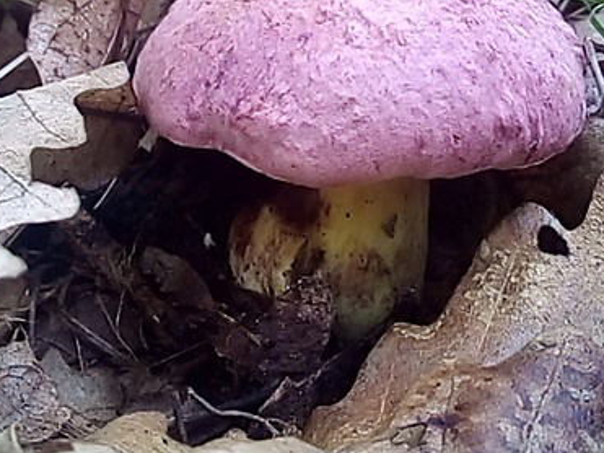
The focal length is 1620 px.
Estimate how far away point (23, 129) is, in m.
0.29
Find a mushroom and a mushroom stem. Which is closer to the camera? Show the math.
Mushroom: pixel (358, 90), depth: about 27.5 cm
Mushroom stem: pixel (339, 246), depth: about 31.5 cm
Depths: 27.5 < 31.5
Closer to the camera: mushroom
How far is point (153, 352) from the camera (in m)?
0.31
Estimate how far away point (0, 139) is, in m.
0.28
